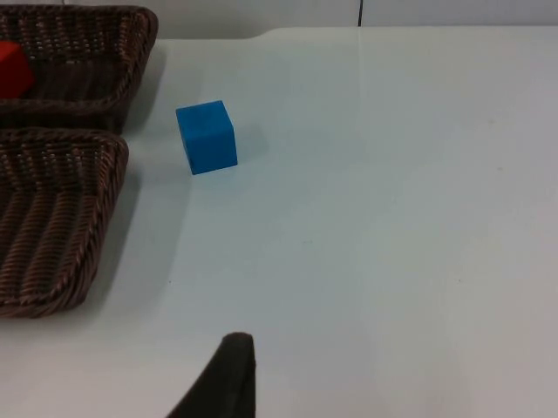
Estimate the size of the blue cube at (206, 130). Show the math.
True span ≈ 6.6 cm
Endpoints: (200, 105), (216, 169)
Span in pixels = √((216 − 200)² + (169 − 105)²) = 66 px
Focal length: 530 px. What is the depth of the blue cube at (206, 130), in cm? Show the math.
Depth = focal length × true span / span in pixels = 530 × 6.6 / 66 = 53.0 cm
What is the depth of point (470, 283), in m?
0.454
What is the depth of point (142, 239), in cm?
49.4
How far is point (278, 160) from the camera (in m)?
0.558
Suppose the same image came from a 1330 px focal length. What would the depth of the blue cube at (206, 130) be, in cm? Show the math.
Depth = focal length × true span / span in pixels = 1330 × 6.6 / 66 = 133.0 cm
